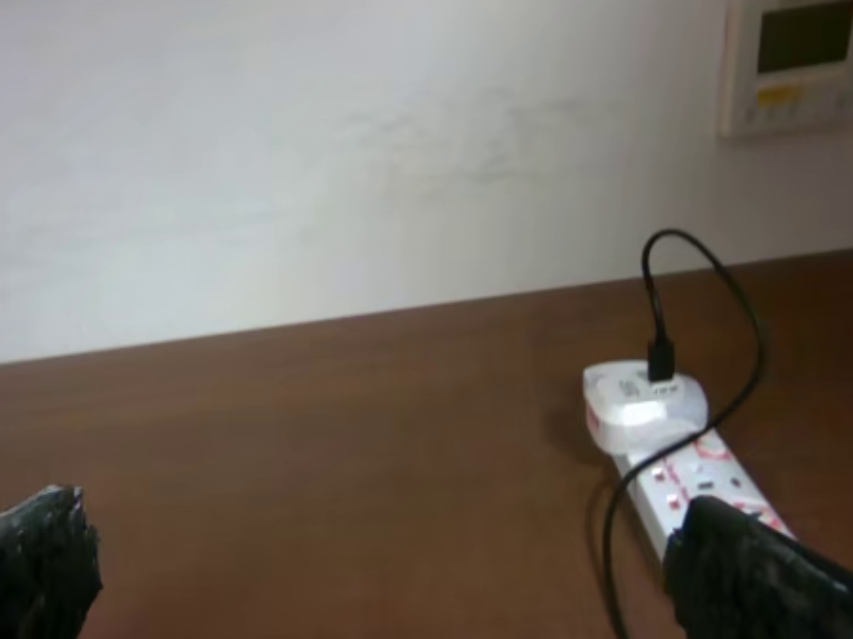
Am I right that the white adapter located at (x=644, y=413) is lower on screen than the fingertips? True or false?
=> False
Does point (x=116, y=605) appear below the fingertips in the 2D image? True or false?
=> True
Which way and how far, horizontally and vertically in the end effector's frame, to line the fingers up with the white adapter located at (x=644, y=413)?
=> 155 millimetres right and 150 millimetres down
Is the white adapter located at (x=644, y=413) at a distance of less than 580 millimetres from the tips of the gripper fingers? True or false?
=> True
